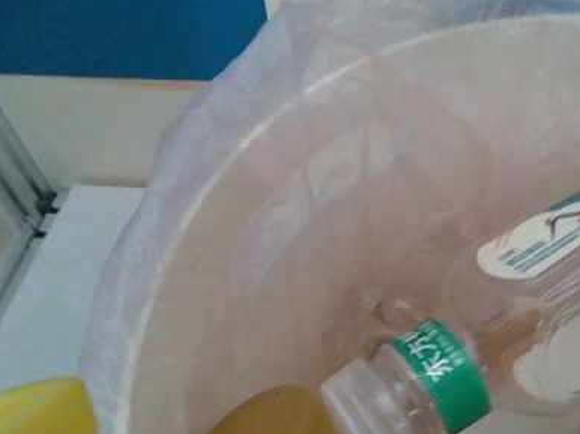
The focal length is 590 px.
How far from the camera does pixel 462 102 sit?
8.48 inches

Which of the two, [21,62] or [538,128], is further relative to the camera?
[21,62]

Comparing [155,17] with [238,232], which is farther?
[155,17]

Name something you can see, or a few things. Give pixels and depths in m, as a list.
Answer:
- bin (253,174): 0.179 m

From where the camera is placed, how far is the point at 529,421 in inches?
8.50

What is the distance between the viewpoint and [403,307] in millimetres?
245

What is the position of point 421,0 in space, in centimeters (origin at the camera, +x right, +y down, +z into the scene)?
(4.5, -7.3, 19.3)

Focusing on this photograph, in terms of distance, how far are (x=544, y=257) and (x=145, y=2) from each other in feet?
1.122

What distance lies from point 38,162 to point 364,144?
472mm

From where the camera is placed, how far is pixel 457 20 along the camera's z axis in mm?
200

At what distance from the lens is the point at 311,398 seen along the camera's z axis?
0.168 m

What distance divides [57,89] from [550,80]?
0.423 m

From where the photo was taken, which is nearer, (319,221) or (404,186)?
(319,221)

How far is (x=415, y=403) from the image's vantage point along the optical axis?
19.3 centimetres

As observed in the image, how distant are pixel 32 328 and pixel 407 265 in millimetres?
364

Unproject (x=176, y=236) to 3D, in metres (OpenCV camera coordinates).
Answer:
(-0.029, 0.005, 0.158)

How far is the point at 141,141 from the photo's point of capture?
1.801 feet

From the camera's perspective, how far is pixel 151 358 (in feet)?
0.473
